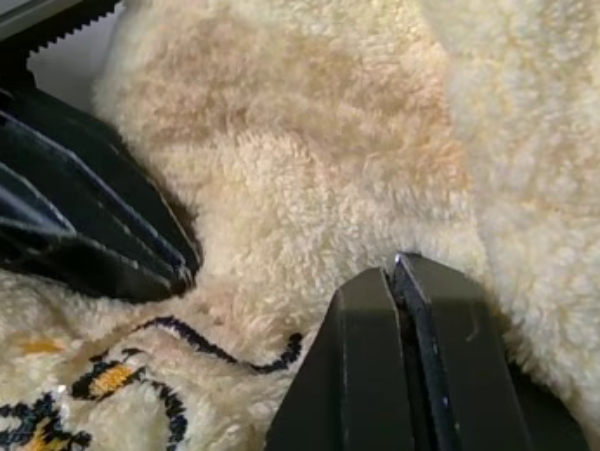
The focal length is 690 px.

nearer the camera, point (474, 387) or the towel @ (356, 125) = point (474, 387)
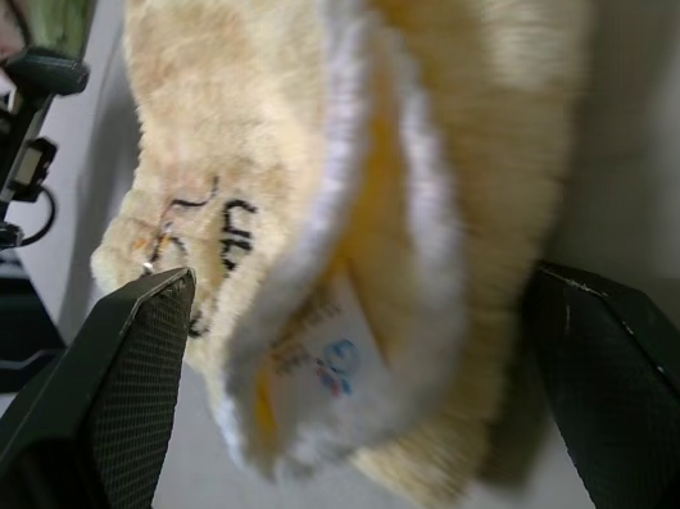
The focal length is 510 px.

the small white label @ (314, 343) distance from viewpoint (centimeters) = 9
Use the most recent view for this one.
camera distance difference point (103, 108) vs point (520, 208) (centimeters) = 25
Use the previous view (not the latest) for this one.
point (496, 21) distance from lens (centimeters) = 8
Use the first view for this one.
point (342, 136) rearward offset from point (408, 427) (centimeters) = 4
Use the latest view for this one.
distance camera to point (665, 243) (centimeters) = 9
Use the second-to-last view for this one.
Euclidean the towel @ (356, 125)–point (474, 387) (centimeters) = 5
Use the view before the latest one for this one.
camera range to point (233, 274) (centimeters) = 11
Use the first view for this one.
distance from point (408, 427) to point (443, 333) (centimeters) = 1
